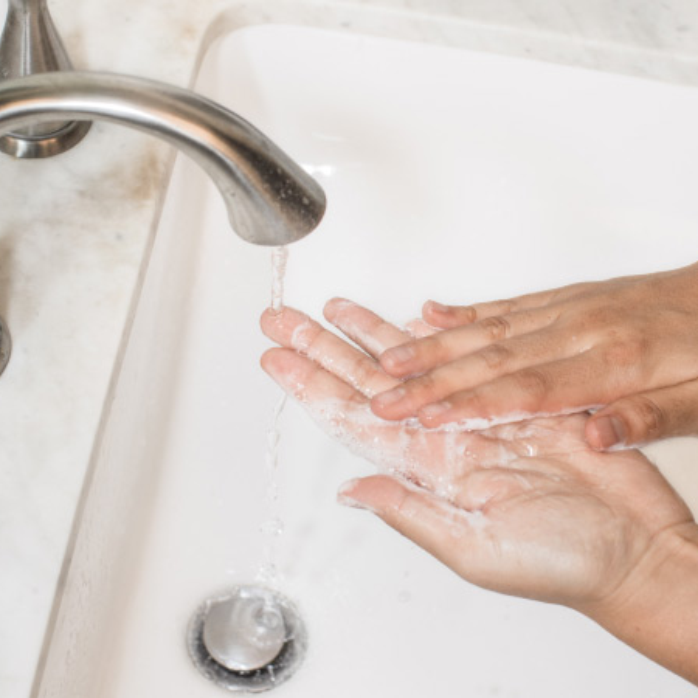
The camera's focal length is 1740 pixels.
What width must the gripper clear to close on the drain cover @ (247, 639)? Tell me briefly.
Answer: That'd be about 6.0 cm.
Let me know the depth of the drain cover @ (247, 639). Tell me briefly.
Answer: That's 88.6 cm.
